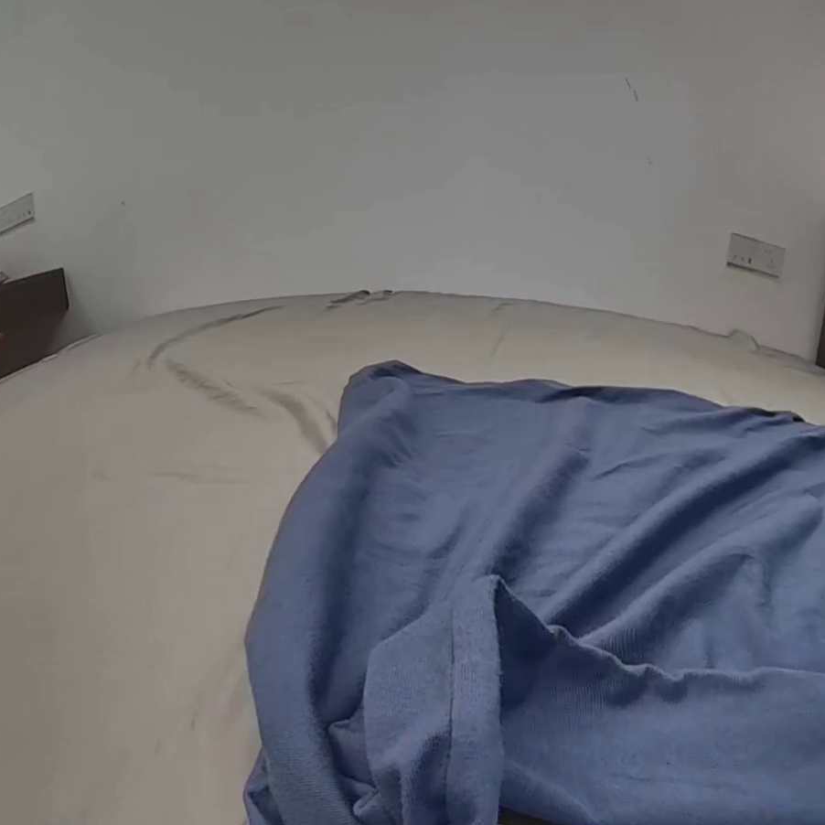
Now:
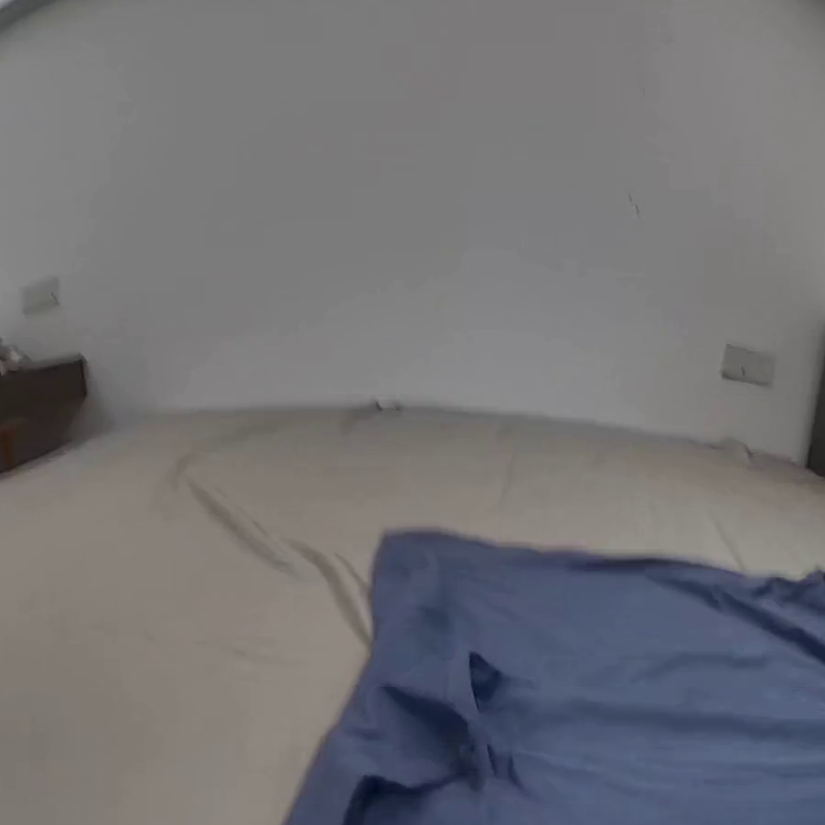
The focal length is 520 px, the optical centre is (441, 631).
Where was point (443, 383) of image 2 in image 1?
[435, 268]
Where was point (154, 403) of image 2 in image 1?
[137, 307]
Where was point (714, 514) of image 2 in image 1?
[716, 380]
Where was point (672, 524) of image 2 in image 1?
[670, 382]
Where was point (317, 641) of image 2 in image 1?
[273, 460]
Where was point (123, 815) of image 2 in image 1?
[43, 624]
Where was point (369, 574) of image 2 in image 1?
[337, 408]
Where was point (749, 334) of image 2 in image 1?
[756, 225]
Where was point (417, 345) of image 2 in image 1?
[407, 230]
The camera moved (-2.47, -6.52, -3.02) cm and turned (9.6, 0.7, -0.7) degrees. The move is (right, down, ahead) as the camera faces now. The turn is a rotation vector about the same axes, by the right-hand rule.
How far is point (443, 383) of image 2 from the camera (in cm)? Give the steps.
Match in image 1: (435, 268)
Lens distortion: too large to triangulate
Depth by eye ≈ 130.1 cm
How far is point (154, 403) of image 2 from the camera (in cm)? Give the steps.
Match in image 1: (137, 307)
Lens distortion: too large to triangulate
Depth by eye ≈ 133.8 cm
